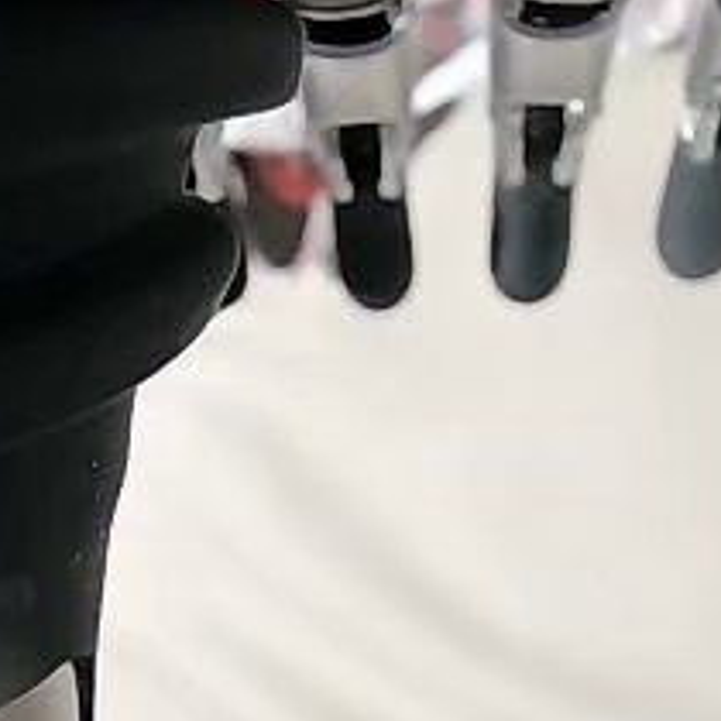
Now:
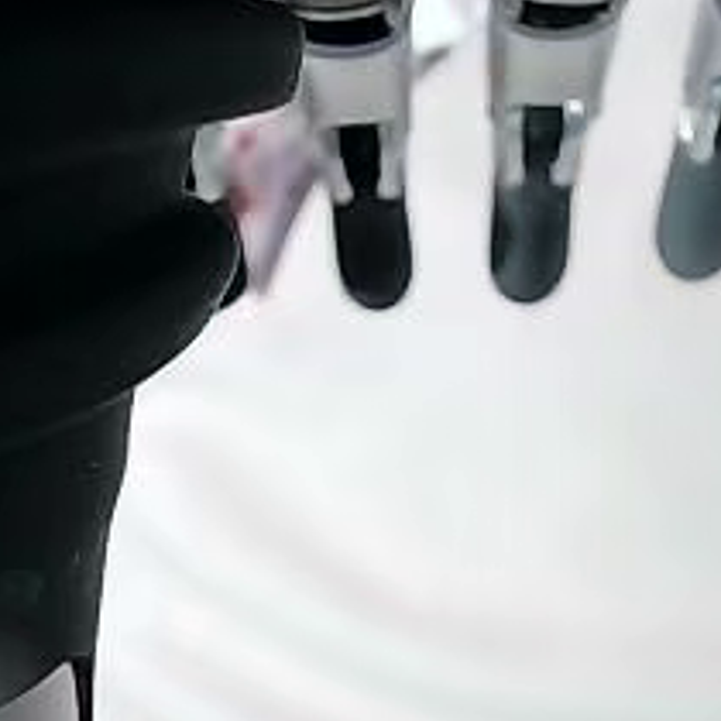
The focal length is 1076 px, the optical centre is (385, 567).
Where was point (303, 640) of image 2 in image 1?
[382, 655]
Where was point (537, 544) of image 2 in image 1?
[664, 600]
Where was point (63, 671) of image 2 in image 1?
on the gripper
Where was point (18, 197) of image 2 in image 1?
on the gripper
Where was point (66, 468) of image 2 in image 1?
on the gripper
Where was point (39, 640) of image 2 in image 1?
on the gripper
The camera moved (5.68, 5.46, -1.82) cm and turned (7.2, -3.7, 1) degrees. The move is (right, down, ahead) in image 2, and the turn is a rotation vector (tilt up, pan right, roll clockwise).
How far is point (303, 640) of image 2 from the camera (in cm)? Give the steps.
Match in image 1: (382, 655)
Lens distortion: small
Without the rotation = (382, 655) rotated by (-7.2, 3.7, -1) degrees = (455, 793)
Disparity in y = 793 − 640 = 153 px
Pixels from centre = 793 − 567 = 226 px
Depth = (focal length × move down − pixels from centre × move ahead) ÷ disparity = (1076 × 5.46 − 226 × (-1.82)) ÷ 153 = (5874.96 − (-411.32)) ÷ 153 = 6286.28 ÷ 153 = 41.1 cm
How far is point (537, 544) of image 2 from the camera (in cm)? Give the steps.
Match in image 1: (664, 600)
Lens distortion: small
Without the rotation = (664, 600) rotated by (-7.2, 3.7, -1) degrees = (745, 733)
Disparity in x = 745 − 537 = 208 px
Pixels from centre = 745 − 385 = 360 px
Depth = (focal length × move right − pixels from centre × move ahead) ÷ disparity = (1076 × 5.68 − 360 × (-1.82)) ÷ 208 = (6111.68 − (-655.2)) ÷ 208 = 6766.88 ÷ 208 = 32.5 cm
